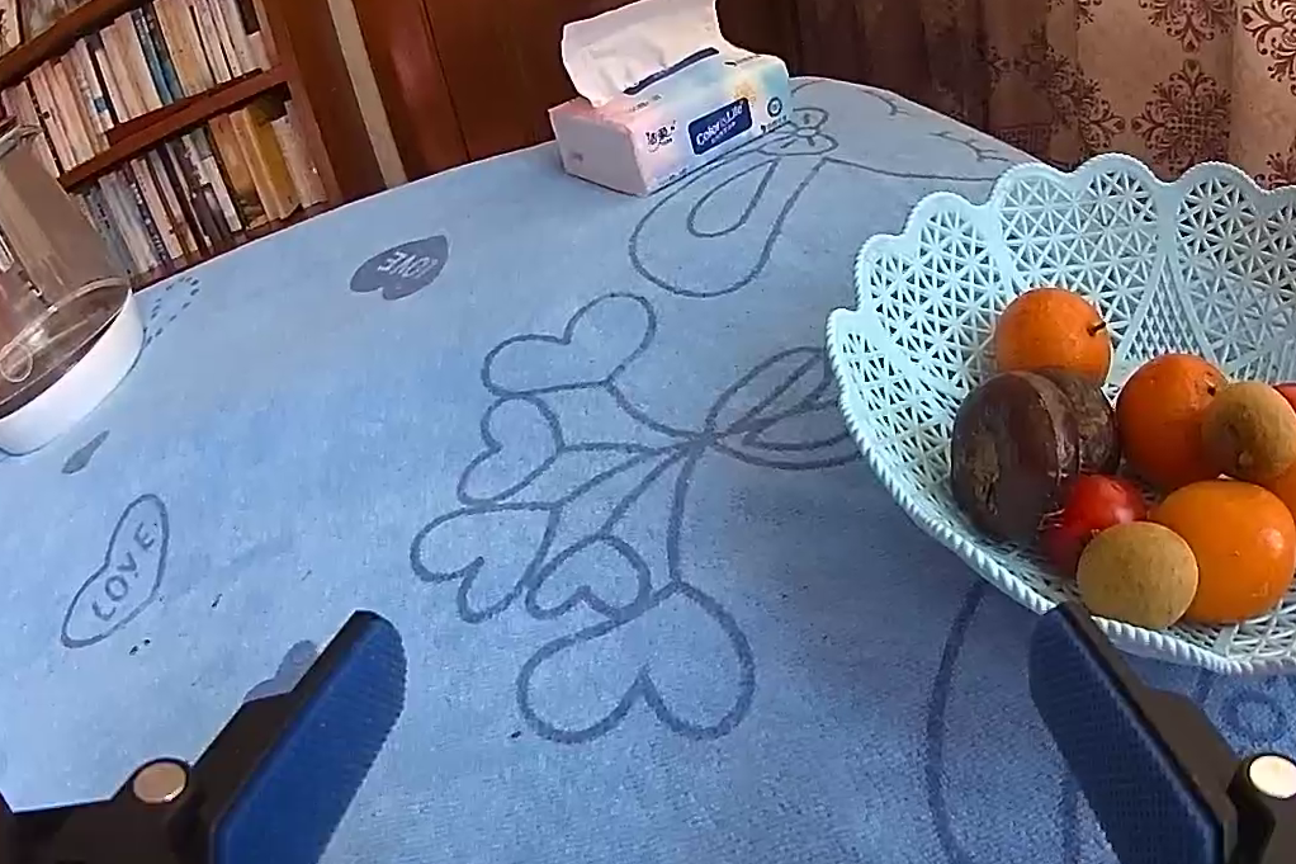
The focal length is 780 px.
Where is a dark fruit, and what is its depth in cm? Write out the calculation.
Pixel: (1016, 426)
Edge pixels: (1014, 373), (1014, 541)
Apparent size = 541 − 373 = 168 px
Actual size ≈ 4.1 cm
Depth = focal length × actual size / apparent size = 780 × 4.1 / 168 = 19.0 cm
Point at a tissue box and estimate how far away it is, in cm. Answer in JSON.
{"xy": [629, 146], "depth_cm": 41.8}
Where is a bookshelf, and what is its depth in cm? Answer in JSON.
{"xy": [297, 105], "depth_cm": 106.7}
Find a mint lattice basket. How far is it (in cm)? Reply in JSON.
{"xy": [1220, 265], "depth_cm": 24.8}
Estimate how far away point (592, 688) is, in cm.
19.1
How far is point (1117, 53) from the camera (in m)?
0.69
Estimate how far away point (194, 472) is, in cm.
29.2
